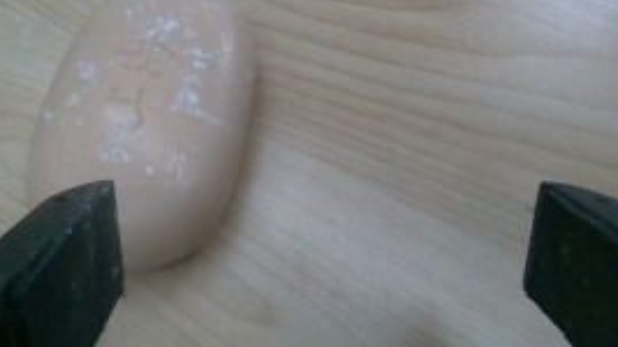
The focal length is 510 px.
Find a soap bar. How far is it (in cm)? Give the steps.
Position in the image: (146, 105)
Endpoints: (50, 90), (241, 154)
Apparent span = sqrt((241 - 50)^2 + (154 - 90)^2) = 201 px
Actual span: about 5.5 cm
Distance from the camera = focal length * actual span / apparent span = 510 * 5.5 / 201 = 14.0 cm
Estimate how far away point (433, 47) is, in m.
0.17
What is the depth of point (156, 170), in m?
0.12
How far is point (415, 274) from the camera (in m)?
0.14
